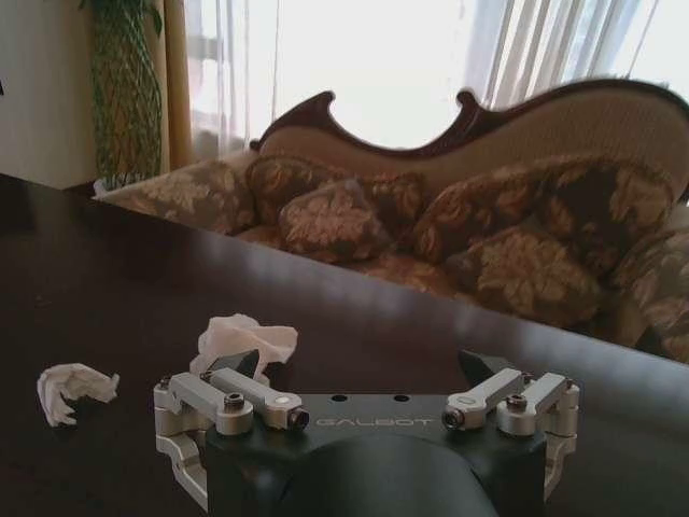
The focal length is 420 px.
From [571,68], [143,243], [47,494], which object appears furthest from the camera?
[571,68]

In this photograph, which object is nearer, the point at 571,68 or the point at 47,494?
the point at 47,494

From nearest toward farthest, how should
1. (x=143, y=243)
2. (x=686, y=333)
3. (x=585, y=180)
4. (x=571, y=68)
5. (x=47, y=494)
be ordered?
1. (x=47, y=494)
2. (x=143, y=243)
3. (x=686, y=333)
4. (x=585, y=180)
5. (x=571, y=68)

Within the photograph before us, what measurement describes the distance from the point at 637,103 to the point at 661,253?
0.526 metres

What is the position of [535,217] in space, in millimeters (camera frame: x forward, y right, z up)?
(1337, 628, 142)

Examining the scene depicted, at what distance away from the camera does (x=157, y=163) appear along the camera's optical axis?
81.48 inches

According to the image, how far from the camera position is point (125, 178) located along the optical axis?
2.044m

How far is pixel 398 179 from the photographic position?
1544mm

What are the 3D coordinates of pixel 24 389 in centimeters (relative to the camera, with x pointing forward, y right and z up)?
(33.7, -25.4, -10.3)

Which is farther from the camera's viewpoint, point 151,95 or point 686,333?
point 151,95

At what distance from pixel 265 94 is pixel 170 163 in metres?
0.748

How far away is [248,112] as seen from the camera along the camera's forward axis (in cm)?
246.2

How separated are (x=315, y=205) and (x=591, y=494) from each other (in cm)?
125.8

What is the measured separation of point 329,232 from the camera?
1.387 metres

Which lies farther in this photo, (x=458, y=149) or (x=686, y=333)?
(x=458, y=149)

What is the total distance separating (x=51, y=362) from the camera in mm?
365

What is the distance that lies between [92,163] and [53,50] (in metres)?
0.671

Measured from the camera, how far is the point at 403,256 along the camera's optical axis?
1480mm

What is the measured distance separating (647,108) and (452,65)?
0.931 meters

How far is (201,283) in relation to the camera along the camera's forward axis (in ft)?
1.652

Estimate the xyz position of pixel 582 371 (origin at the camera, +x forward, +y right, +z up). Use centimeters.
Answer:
(43.5, 25.5, -11.4)

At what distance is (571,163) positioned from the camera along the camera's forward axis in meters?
1.279

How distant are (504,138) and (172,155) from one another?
1968 mm
